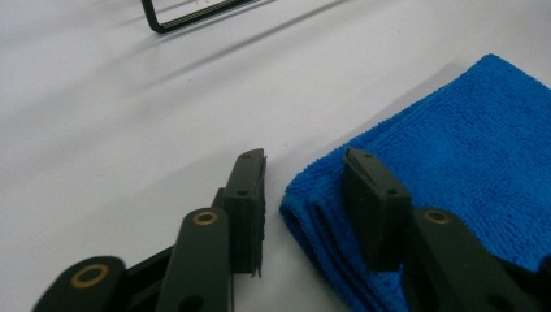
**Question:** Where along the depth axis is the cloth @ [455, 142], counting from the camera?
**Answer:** 0.11 m

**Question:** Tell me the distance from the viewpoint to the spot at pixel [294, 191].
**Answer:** 0.09 m

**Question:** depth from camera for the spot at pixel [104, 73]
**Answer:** 0.12 m

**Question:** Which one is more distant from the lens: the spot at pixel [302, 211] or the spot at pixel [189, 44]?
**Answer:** the spot at pixel [189, 44]

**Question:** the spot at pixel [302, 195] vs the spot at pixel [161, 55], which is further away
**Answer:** the spot at pixel [161, 55]

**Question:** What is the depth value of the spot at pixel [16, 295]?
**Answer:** 0.09 m

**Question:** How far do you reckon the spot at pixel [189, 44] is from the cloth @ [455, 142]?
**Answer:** 0.13 m

